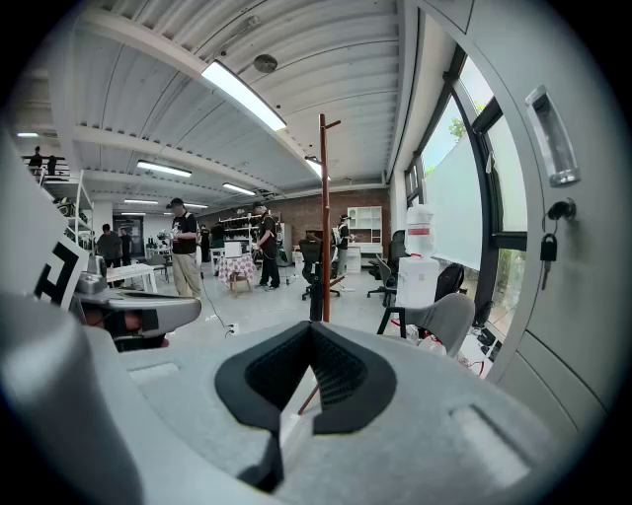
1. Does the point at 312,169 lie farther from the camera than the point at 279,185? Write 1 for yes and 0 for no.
0
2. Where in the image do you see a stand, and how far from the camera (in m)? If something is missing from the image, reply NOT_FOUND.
325,218, 0.68 metres
